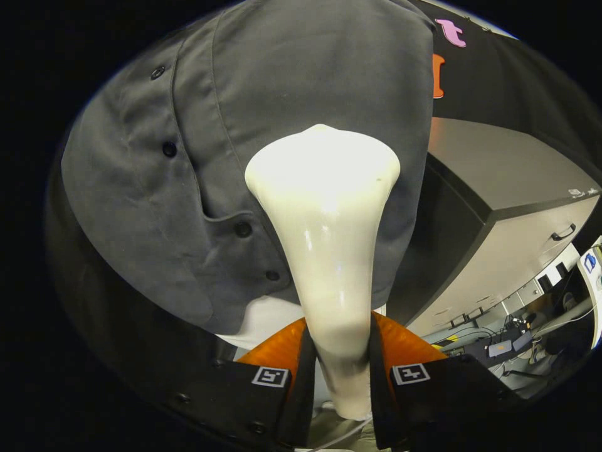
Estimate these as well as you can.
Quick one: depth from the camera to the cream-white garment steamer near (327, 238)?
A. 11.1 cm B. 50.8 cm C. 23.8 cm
A
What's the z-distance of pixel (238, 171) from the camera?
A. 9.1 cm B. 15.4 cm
B
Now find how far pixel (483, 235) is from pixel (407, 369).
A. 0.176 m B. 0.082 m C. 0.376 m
A
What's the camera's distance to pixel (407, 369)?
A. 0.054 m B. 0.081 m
A
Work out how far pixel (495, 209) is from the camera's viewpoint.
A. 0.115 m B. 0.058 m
A
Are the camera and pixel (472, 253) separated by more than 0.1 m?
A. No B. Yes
B
